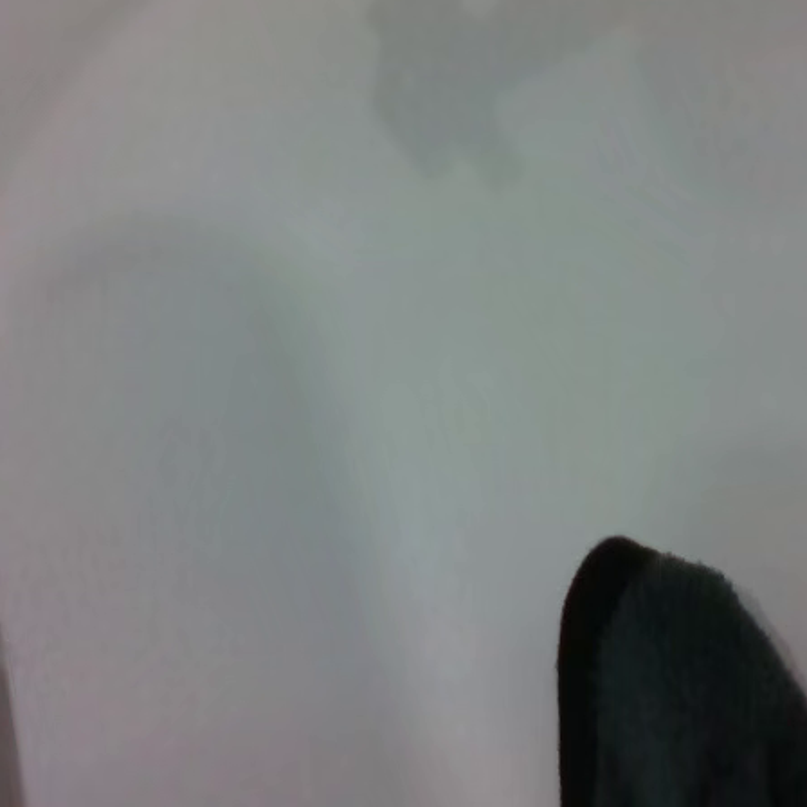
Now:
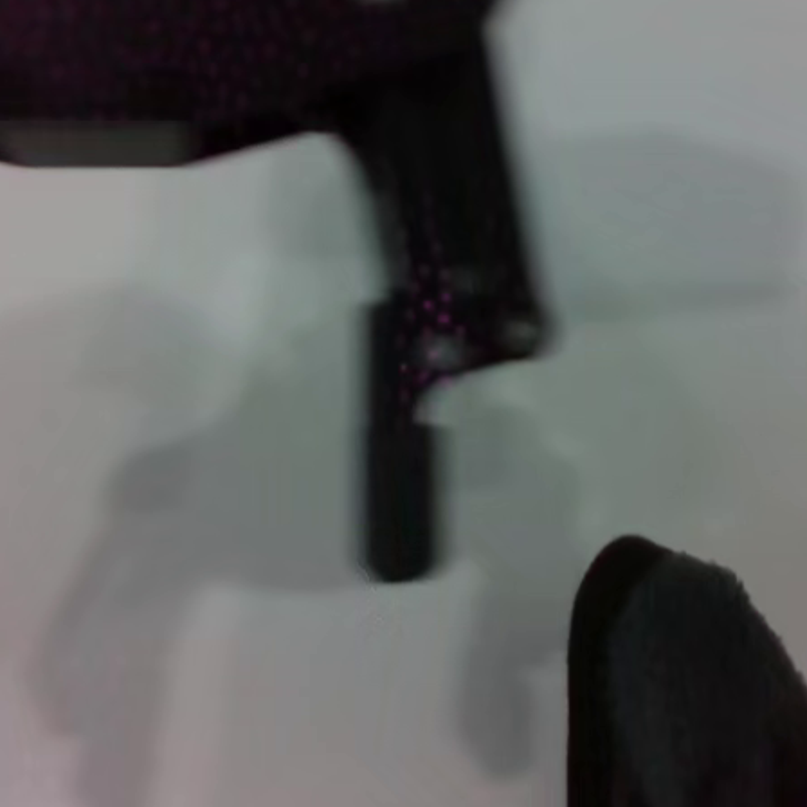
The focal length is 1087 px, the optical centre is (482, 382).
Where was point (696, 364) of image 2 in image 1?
out of view
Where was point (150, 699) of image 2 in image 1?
[381, 13]
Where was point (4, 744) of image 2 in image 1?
[285, 69]
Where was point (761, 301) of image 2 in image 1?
out of view
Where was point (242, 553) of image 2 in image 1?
out of view
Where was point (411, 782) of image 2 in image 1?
[604, 14]
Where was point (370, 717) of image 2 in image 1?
out of view
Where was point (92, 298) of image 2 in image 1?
out of view
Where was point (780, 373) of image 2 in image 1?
out of view
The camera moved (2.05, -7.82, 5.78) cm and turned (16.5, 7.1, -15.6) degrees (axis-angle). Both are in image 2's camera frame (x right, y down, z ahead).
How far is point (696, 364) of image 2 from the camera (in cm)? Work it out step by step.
Match in image 1: out of view, so can't triangulate
Depth by eye ≈ 26.1 cm
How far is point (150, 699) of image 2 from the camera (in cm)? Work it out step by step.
Match in image 1: (381, 13)
Lens distortion: small
Without the rotation = (381, 13) rotated by (-16.5, -7.1, 15.6) degrees = (311, 303)
Parallax in y = 303 - 699 = -396 px
Pixels from centre = 303 - 382 = -79 px
Depth = (focal length × move down - pixels from centre × move ahead) / parallax = (1087 × (-7.82) - (-79) × 5.78) / (-396) = (-8500.34 - (-456.62)) / (-396) = -8043.72 / (-396) = 20.3 cm
